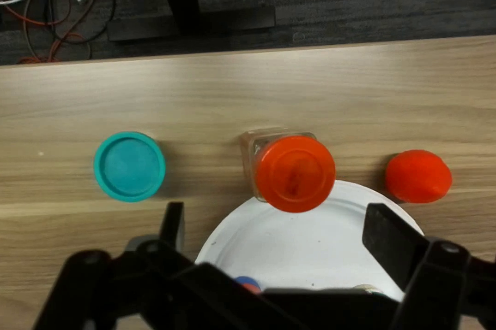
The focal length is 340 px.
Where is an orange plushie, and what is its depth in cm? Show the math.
Position in the image: (418, 176)
Edge pixels: (418, 150), (418, 203)
Apparent size = 203 − 150 = 53 px
True size ≈ 4.1 cm
Distance = focal length × true size / apparent size = 340 × 4.1 / 53 = 26.3 cm
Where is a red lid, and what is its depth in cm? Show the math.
Position in the image: (295, 175)
Edge pixels: (256, 173), (335, 173)
Apparent size = 335 − 256 = 79 px
True size ≈ 4.3 cm
Distance = focal length × true size / apparent size = 340 × 4.3 / 79 = 18.5 cm
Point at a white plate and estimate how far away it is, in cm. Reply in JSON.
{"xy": [299, 250], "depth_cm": 30.4}
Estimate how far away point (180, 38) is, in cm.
131.0
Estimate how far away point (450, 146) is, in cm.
29.0
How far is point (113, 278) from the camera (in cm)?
10.8
